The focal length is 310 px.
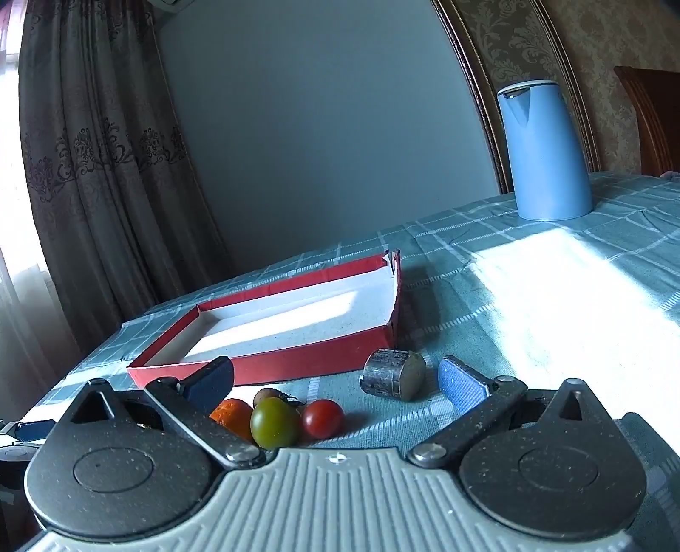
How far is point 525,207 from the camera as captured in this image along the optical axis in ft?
1.53

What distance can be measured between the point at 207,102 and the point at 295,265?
1.09 metres

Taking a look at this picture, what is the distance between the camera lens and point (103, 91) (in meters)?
0.84

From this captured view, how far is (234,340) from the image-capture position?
38.2cm

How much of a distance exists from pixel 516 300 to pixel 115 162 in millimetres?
1291

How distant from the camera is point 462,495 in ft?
0.14

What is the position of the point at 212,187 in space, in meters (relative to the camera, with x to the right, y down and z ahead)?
(-0.579, -0.444, 1.368)

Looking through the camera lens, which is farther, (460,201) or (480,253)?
(460,201)

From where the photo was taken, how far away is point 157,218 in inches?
46.97

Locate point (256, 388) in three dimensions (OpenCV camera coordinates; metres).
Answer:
(-0.073, 0.097, 0.273)

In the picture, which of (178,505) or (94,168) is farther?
(94,168)

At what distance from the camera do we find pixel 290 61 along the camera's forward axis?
1.05 meters

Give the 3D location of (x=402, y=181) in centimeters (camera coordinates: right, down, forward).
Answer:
(24.5, -37.1, 112.2)

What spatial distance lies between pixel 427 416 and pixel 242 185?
52.78 inches

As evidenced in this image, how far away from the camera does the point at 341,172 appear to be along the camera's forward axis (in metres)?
1.18

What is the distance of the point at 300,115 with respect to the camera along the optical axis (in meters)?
1.13

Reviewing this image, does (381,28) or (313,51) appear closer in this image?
(381,28)

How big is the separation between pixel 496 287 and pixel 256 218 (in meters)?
1.22

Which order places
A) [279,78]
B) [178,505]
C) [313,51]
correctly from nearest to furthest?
[178,505] < [313,51] < [279,78]

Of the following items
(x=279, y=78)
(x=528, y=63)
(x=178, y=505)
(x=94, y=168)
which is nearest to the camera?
(x=178, y=505)

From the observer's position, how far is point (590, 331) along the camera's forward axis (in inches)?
6.79

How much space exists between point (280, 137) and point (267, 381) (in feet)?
3.78

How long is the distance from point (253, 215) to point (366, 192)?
0.52 m
